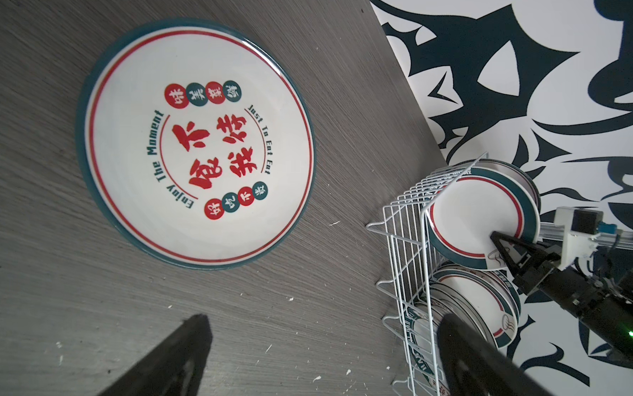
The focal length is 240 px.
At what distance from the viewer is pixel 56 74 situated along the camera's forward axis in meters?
0.165

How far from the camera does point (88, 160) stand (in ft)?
0.503

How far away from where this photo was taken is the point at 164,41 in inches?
6.80

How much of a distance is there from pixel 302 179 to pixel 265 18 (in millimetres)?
176

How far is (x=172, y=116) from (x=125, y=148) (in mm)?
41

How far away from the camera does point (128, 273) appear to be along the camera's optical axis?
0.646 feet

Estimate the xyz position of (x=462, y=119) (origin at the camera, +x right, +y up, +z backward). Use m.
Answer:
(0.346, 0.174, -0.556)

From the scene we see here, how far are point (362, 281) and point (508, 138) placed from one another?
48.3 centimetres

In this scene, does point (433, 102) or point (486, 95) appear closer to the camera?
point (486, 95)

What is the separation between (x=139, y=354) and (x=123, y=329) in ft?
0.083

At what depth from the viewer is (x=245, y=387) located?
0.272 m

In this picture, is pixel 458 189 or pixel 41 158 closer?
pixel 41 158

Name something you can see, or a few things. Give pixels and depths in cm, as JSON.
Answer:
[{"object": "matching plate", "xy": [196, 144], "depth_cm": 20.5}, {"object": "green-rimmed plate", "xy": [477, 213], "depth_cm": 47.5}]

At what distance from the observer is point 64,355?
175 mm

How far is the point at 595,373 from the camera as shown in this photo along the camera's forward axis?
595 mm

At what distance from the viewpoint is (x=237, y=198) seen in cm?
22.9

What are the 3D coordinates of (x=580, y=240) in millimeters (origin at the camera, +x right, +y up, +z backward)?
(399, -61, -355)

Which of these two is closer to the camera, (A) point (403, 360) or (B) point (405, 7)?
(B) point (405, 7)
